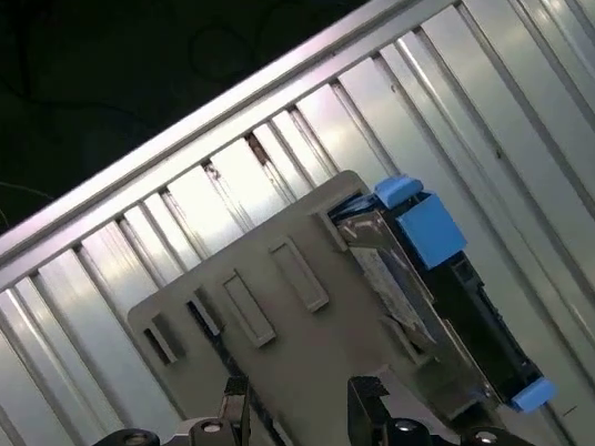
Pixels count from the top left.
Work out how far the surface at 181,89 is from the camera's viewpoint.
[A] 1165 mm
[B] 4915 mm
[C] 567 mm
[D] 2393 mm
[A] 1165 mm
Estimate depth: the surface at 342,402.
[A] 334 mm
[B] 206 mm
[A] 334 mm
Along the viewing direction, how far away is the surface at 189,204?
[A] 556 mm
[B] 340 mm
[B] 340 mm
